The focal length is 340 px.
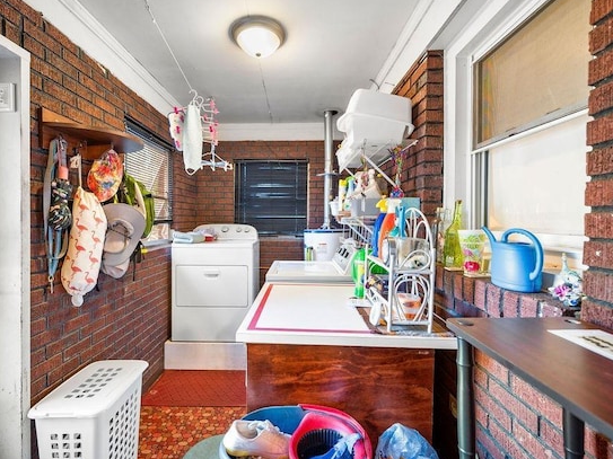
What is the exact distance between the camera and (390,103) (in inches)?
76.1

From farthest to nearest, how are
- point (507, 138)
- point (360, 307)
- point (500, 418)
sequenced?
point (360, 307) → point (507, 138) → point (500, 418)

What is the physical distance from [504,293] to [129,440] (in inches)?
69.9

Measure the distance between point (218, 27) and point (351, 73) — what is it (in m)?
1.07

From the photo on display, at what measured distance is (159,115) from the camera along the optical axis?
290 cm

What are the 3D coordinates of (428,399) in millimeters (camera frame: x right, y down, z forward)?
(467, 657, 1336)

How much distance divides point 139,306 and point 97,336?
1.82ft

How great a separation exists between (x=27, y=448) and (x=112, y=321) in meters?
0.80

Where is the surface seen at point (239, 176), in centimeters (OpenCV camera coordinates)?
(-78, -62, 388)

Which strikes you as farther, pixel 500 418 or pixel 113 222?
pixel 113 222

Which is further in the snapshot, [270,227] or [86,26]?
[270,227]

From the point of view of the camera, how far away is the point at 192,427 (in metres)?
2.15

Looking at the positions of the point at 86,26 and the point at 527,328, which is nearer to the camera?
the point at 527,328

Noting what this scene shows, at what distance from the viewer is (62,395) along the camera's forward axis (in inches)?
57.2

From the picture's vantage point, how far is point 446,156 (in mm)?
1841

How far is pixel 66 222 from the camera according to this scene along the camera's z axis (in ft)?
5.02

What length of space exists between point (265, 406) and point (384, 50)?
2.18m

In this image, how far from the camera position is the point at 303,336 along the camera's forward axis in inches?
51.9

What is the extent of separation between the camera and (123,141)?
73.0 inches

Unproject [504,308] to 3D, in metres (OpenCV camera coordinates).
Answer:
(0.66, 0.27, 1.18)

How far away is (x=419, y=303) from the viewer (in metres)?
1.45

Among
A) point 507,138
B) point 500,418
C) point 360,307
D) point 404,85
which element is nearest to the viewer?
point 500,418

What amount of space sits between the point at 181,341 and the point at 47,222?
1851 mm
